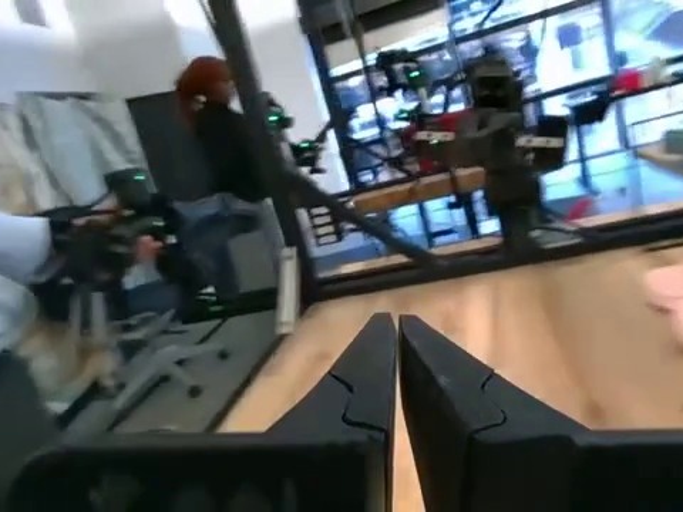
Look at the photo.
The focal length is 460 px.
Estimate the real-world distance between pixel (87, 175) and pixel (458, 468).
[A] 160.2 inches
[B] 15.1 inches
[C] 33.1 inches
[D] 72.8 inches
[A] 160.2 inches
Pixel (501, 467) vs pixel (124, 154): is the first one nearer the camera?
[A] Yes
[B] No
[A] Yes
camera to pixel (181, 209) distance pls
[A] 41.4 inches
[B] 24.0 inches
[A] 41.4 inches
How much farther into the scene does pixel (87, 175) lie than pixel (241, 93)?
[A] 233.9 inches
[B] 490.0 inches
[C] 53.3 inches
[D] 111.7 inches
[D] 111.7 inches
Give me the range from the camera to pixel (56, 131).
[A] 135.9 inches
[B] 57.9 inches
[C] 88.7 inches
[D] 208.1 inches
[A] 135.9 inches
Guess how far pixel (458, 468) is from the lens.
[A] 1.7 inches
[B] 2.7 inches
[B] 2.7 inches
